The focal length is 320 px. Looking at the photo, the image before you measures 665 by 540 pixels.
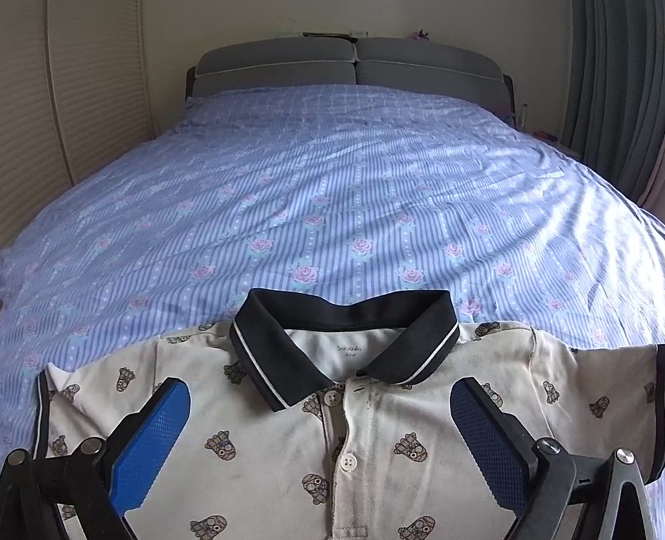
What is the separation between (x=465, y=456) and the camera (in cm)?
16.4

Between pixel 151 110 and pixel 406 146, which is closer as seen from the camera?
pixel 406 146

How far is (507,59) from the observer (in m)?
1.488

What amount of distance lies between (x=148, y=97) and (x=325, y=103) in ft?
4.768

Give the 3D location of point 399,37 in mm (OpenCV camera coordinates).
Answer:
(423, -1430, 1510)

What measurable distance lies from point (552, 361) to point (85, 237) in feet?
1.992

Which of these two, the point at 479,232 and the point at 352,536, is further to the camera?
the point at 479,232

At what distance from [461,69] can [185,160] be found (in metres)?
1.568

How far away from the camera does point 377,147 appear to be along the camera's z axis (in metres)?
0.628

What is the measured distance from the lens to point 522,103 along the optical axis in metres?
1.655

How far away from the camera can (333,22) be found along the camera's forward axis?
4.797 feet

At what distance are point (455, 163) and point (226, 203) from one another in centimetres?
45.6

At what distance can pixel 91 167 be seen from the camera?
48.78 inches

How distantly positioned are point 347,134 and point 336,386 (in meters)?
0.660

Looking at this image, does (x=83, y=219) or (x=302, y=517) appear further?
(x=83, y=219)

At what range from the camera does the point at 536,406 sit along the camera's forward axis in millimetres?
181

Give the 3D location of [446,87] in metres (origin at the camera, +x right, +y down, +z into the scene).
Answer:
(0.609, -0.974, 1.386)

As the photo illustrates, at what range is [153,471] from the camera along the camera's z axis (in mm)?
71

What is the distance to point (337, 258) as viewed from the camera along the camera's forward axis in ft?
1.013

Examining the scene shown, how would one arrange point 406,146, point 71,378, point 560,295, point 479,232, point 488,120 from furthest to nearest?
point 488,120 → point 406,146 → point 479,232 → point 560,295 → point 71,378

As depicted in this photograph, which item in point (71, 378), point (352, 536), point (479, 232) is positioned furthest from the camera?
point (479, 232)

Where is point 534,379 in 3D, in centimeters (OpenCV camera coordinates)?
(15.8, 8.1, 19.6)

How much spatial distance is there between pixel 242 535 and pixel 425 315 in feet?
0.641
